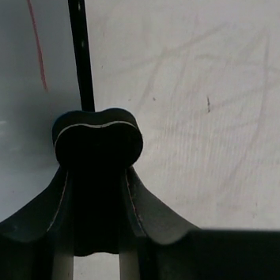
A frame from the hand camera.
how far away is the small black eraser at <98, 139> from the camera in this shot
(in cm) 13.6 centimeters
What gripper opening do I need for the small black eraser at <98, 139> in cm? 2.6 centimeters
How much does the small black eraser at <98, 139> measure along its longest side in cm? 3.9 centimeters
